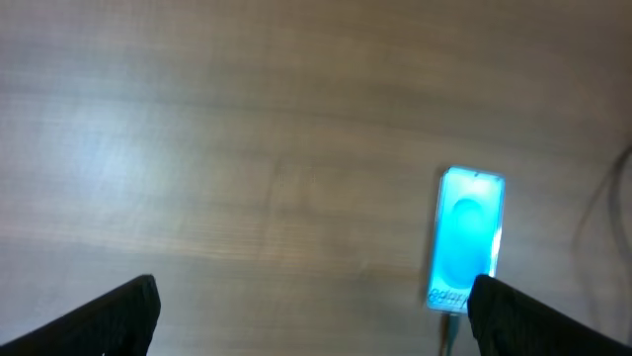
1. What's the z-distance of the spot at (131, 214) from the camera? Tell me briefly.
About 29.8 cm from the camera.
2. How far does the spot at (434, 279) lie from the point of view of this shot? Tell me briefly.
Depth: 33.0 cm.
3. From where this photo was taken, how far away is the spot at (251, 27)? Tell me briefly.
32.8 cm from the camera.
